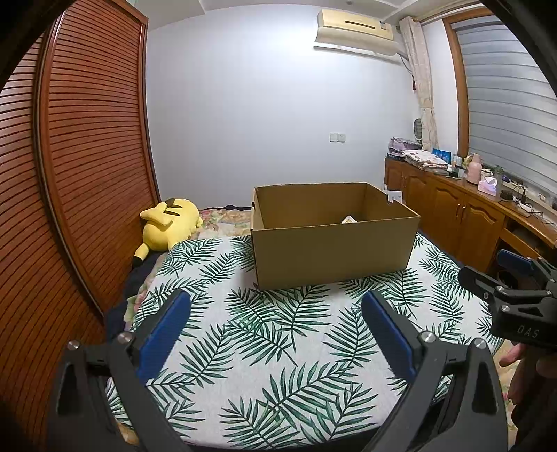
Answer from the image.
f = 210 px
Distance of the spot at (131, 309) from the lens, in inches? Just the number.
20.9
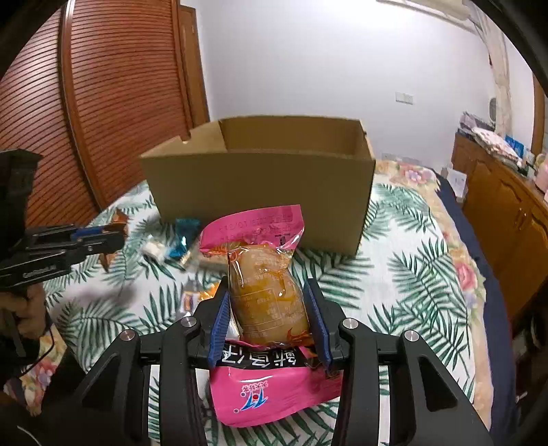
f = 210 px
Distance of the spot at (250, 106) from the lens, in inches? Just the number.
73.8
